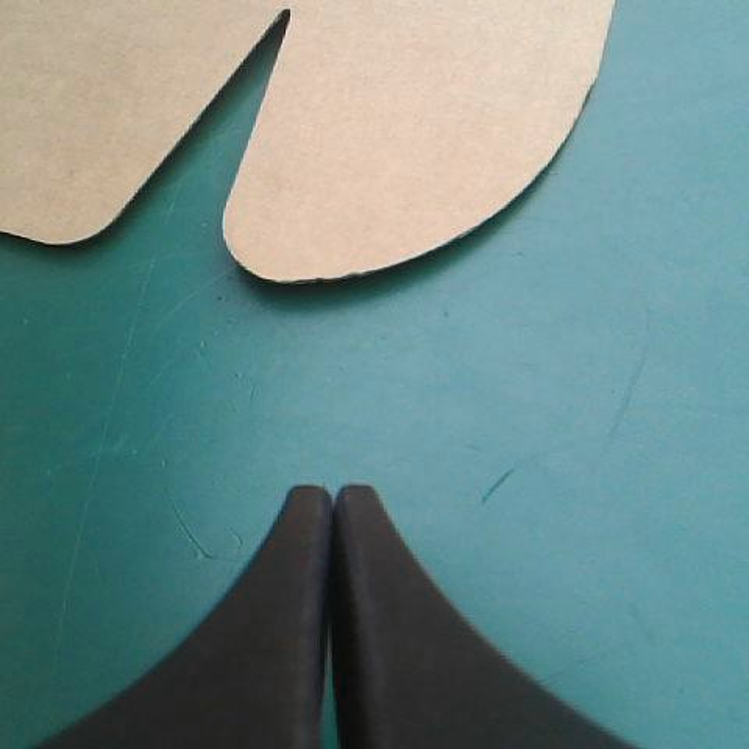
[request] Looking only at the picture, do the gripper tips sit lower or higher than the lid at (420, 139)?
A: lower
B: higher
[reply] A
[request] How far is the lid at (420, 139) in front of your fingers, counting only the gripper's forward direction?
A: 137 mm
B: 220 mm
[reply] A
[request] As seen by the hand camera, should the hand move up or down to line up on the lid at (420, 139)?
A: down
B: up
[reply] B
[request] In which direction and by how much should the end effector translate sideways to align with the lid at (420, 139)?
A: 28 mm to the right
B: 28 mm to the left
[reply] A
